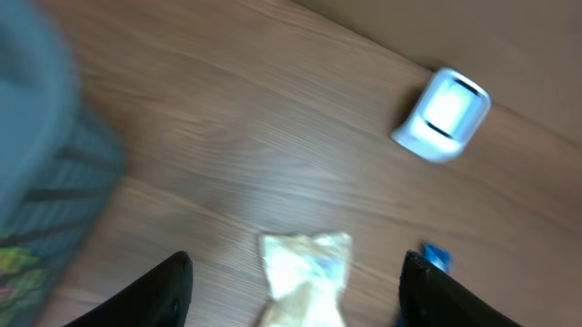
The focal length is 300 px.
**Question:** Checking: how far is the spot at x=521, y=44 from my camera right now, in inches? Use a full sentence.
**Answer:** Relative to the camera, the spot at x=521, y=44 sits at a depth of 17.1in.

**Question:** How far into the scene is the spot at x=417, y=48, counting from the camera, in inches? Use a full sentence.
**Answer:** From the lens, the spot at x=417, y=48 is about 20.3in away.

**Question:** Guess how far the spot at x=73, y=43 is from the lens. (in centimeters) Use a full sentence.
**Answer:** Relative to the camera, the spot at x=73, y=43 sits at a depth of 42.8cm.

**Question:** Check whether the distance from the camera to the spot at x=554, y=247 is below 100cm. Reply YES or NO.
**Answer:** YES

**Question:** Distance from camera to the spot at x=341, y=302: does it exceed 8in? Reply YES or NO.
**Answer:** YES

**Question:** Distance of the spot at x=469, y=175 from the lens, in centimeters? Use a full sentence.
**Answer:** Seen from the camera, the spot at x=469, y=175 lies at a depth of 54.0cm.

